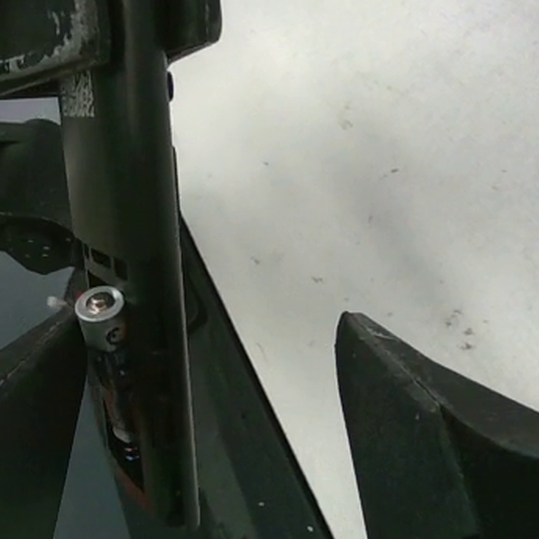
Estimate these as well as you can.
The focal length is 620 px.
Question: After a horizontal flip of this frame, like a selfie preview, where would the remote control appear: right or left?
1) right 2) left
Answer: 1

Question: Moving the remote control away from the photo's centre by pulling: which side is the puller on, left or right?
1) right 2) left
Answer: 2

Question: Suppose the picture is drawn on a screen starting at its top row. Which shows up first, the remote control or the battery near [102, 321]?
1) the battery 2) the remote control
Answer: 2

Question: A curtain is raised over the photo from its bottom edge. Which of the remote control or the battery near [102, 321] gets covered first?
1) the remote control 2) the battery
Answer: 2

